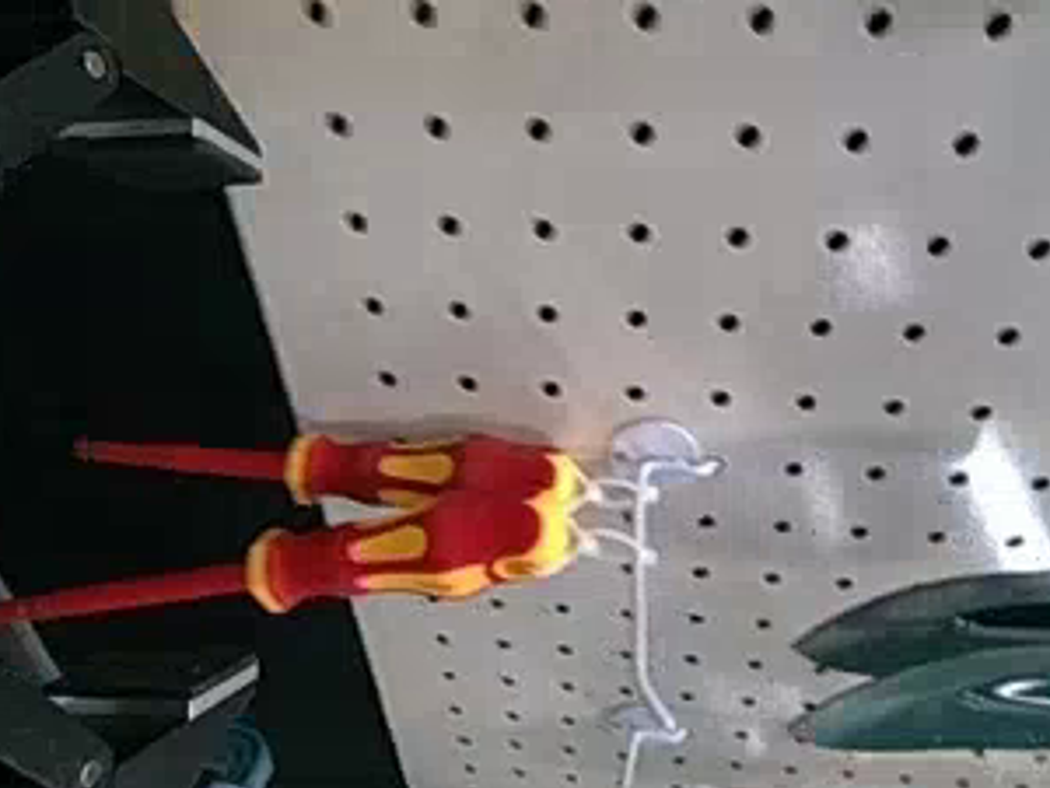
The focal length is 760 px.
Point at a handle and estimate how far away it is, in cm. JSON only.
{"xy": [477, 541], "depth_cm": 22.5}
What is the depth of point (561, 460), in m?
0.258
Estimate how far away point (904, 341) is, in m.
0.241
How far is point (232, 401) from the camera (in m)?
0.318
